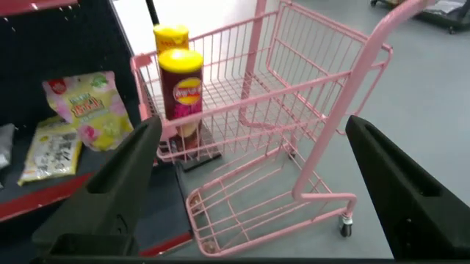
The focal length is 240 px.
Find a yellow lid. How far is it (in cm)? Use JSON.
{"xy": [180, 61], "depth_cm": 35.6}
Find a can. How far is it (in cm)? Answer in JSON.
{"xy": [172, 35], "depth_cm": 45.9}
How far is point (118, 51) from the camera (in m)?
0.741
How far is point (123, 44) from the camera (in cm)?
73.3
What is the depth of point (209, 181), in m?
1.176
